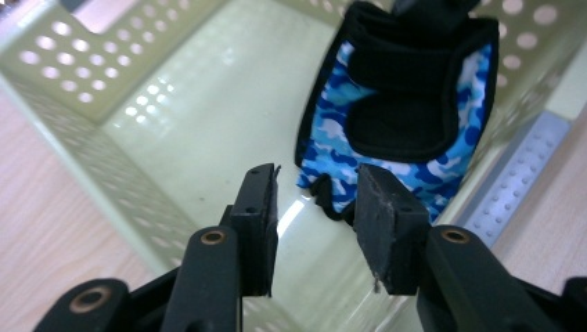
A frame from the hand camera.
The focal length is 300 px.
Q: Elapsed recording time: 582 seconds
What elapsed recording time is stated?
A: The stated elapsed recording time is 582 seconds.
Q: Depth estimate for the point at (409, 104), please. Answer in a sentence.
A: That's 147 millimetres.
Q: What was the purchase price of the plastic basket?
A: The photo cannot show that.
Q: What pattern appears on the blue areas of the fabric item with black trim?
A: The blue areas bear a camouflage pattern.
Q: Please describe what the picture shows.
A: The picture shows a black two-fingered gripper positioned over a plastic basket that contains a fabric item and rests on a light wood-toned surface.
